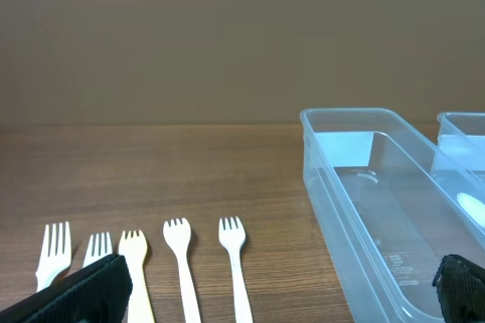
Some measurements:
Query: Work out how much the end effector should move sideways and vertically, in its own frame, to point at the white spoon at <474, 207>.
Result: To center the white spoon at <474, 207> on the tool axis, the gripper moves 0.193 m to the right and 0.122 m down.
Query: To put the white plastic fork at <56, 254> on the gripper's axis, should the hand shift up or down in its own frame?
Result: For pointing at the white plastic fork at <56, 254>, the required vertical shift in the tool frame is down.
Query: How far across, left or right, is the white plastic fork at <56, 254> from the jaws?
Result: For the fingers to line up with the white plastic fork at <56, 254>, the hand should shift 0.231 m to the left.
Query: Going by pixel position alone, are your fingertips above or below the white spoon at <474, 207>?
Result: In the frame, the fingertips are below the white spoon at <474, 207>.
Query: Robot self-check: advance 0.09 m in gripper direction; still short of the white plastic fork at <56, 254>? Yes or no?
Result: yes
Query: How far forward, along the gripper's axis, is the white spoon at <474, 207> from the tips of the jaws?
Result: For the fingertips to be even with the white spoon at <474, 207>, the arm must advance 0.204 m.
